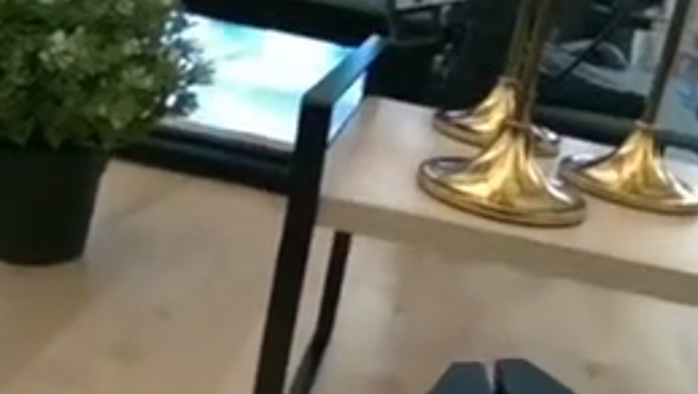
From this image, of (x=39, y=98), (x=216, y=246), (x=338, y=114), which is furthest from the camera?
(x=216, y=246)

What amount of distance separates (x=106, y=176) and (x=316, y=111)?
0.480 m

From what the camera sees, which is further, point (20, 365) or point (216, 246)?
point (216, 246)

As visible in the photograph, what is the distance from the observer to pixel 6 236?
0.544m

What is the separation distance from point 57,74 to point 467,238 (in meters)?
0.276

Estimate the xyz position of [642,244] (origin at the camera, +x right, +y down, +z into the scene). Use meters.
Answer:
(0.111, 0.018, 0.323)

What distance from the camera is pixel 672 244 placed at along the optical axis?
33.0cm

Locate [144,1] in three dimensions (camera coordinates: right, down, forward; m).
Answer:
(-0.117, -0.112, 0.514)

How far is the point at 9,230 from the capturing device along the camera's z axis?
542 mm

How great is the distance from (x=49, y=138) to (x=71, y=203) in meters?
0.049

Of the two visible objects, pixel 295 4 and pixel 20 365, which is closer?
pixel 20 365

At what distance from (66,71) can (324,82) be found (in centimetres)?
21.3

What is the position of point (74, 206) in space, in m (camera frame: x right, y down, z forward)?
(-0.169, 0.006, 0.551)

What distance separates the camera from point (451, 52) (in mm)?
718

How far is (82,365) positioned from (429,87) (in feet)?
1.320

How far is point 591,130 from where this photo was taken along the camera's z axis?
109.3cm

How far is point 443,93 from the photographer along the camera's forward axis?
2.418ft

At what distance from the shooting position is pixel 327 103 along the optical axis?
289 millimetres

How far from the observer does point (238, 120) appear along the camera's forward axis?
936mm

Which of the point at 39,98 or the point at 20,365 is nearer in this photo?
the point at 20,365

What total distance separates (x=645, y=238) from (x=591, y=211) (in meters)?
0.027

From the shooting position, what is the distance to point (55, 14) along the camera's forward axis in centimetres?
47.8

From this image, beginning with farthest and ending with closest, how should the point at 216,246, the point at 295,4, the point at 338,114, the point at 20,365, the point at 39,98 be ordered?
1. the point at 295,4
2. the point at 216,246
3. the point at 39,98
4. the point at 20,365
5. the point at 338,114
